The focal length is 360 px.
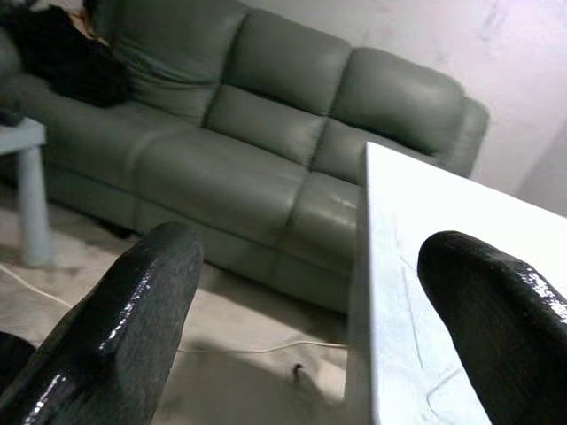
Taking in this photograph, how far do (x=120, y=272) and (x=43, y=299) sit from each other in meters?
1.11

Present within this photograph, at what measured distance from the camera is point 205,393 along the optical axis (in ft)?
2.94

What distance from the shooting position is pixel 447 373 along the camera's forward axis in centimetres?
22.5

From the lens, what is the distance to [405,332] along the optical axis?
246mm

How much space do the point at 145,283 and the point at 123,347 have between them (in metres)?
0.01

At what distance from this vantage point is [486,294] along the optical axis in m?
0.07

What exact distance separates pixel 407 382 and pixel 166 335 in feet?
0.57

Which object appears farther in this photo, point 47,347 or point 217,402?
point 217,402

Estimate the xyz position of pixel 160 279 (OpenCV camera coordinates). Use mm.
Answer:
(-26, 13, 72)

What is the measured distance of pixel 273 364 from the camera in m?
1.05

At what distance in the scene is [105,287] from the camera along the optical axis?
66mm

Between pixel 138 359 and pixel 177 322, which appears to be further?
pixel 177 322

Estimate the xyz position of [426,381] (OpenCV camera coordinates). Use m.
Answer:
(0.081, 0.098, 0.212)

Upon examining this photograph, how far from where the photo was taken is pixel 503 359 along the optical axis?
2.69 inches

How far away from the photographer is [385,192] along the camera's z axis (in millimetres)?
529

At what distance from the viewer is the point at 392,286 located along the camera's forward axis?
0.967ft

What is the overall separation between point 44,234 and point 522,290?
1204mm

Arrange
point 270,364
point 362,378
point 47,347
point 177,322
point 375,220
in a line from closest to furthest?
1. point 47,347
2. point 177,322
3. point 362,378
4. point 375,220
5. point 270,364

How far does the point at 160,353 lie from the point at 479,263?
7.0 cm

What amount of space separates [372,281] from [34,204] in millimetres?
1014

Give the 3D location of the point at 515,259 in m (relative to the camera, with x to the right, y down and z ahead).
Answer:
(0.048, 0.010, 0.077)

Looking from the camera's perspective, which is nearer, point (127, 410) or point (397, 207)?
point (127, 410)

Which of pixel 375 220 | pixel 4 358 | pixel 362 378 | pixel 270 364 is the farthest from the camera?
pixel 270 364
